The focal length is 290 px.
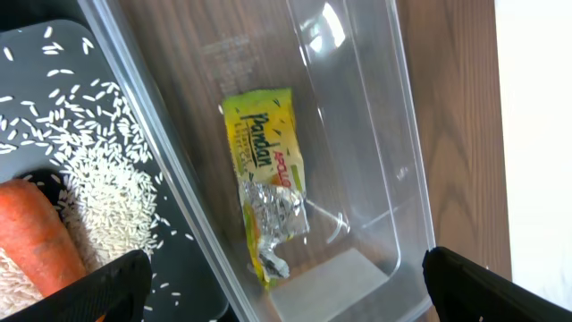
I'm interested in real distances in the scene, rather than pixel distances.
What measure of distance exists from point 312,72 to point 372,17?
0.083 meters

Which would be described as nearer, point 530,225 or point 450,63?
point 450,63

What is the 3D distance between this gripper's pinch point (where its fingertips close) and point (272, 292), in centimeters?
17.9

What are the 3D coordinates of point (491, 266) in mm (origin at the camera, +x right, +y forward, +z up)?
(287, 407, -150)

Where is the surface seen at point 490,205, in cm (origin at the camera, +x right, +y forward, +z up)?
(26.4, 37.7, -5.8)

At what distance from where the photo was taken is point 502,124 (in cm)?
35.3

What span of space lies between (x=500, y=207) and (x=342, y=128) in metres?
0.301

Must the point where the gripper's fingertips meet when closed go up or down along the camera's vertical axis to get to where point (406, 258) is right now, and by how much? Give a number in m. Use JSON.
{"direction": "down", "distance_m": 0.042}

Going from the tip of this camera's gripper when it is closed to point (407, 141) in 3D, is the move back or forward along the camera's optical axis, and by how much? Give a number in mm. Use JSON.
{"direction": "forward", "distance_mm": 83}

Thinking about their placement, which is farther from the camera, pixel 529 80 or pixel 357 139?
pixel 529 80

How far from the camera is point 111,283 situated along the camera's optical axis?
0.075 m

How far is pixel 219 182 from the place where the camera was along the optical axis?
22.8 centimetres

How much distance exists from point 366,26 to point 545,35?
243 millimetres

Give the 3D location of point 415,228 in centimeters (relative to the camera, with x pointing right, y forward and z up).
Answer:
(8.8, 20.1, -4.7)

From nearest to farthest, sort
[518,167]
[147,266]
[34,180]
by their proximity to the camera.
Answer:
[147,266] < [34,180] < [518,167]

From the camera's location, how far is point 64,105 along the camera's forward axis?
179 millimetres

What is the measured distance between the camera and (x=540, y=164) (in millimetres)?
335

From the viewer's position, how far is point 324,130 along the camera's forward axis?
255 millimetres

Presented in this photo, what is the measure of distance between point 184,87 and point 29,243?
13.1 centimetres

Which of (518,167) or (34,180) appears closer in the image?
(34,180)

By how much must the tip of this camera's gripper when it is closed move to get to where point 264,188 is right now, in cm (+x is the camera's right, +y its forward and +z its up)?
(-1.7, 12.7, 1.3)

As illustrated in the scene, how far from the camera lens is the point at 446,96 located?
12.12 inches

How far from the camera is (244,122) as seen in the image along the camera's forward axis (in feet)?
0.703

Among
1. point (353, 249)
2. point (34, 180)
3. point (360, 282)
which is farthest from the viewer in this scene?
point (353, 249)

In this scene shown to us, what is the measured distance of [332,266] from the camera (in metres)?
0.267

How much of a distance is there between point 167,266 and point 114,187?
74 millimetres
